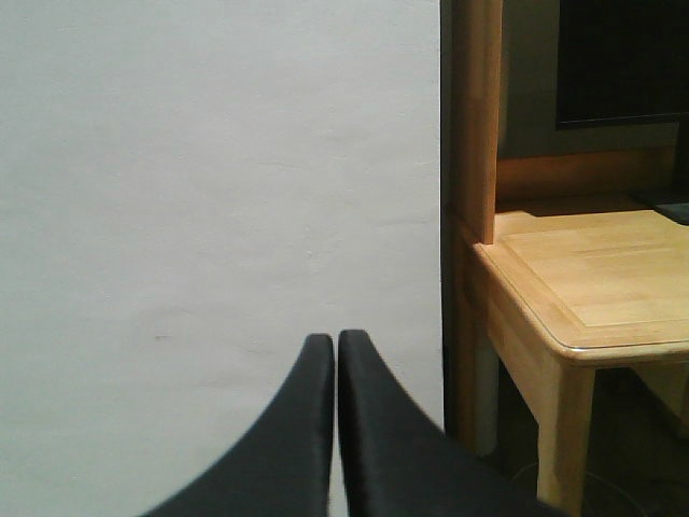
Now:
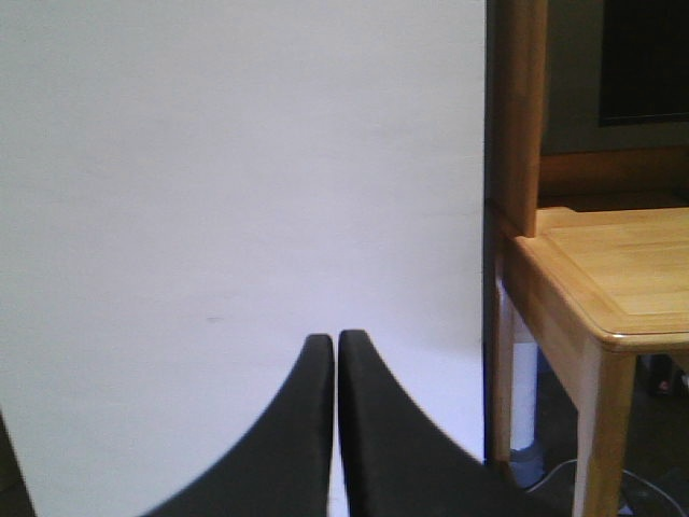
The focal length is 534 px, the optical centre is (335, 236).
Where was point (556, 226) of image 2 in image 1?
[514, 232]
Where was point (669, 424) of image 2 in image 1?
[629, 424]
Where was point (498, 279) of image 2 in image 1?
[458, 285]
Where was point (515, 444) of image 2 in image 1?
[479, 451]
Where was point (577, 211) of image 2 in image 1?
[535, 216]
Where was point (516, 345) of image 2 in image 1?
[477, 352]
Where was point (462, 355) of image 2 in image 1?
[423, 366]
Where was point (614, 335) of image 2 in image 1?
[572, 349]
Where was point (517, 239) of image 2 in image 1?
[475, 246]
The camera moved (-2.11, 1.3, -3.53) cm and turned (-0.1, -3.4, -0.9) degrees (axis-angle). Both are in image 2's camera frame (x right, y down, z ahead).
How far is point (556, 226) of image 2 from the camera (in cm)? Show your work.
Match in image 1: (514, 232)
Lens distortion: small
Without the rotation = (514, 232) rotated by (0.1, 3.4, 0.9) degrees = (550, 234)
Shift in y = 234 − 226 = 8 px, too small to triangulate
Depth by eye ≈ 87.7 cm
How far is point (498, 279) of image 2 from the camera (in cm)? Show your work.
Match in image 1: (458, 285)
Lens distortion: small
Without the rotation = (458, 285) rotated by (0.1, 3.4, 0.9) degrees = (491, 287)
Shift in y = 287 − 279 = 8 px, too small to triangulate
Depth by eye ≈ 96.0 cm
